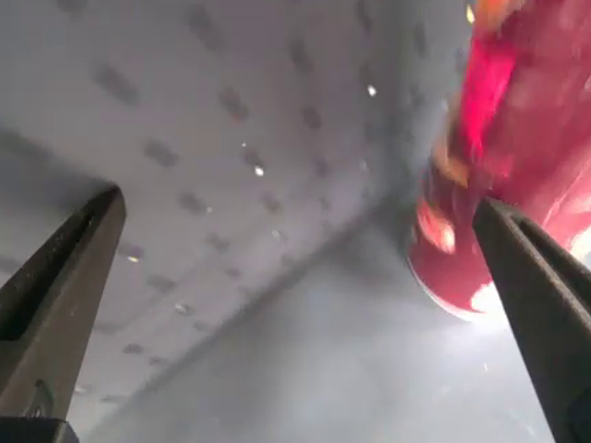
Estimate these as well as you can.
Say the depth of the surface at (479,115). (in cm) Reply in plain English.
Answer:
The surface at (479,115) sits 12.2 cm from the camera.
Estimate the distance between the camera and the surface at (28,198). (in cm) Reply in plain English.
Answer:
Looking through the camera, the surface at (28,198) is about 11.1 cm away.
Using depth, how far is the surface at (28,198) from the surface at (479,115)? (in cm) Reply in plain English.
Answer:
In the real scene, the surface at (28,198) and the surface at (479,115) are separated by 11.8 cm, point to point.
Depth estimate for the surface at (305,349), please. (in cm) Reply in plain English.
Answer:
The distance between the lens and the surface at (305,349) is 21.1 cm.
How far from the surface at (372,183) is the surface at (338,296)? (in cm) Reply in plain English.
Answer:
The distance from the surface at (338,296) to the surface at (372,183) is 5.8 cm.
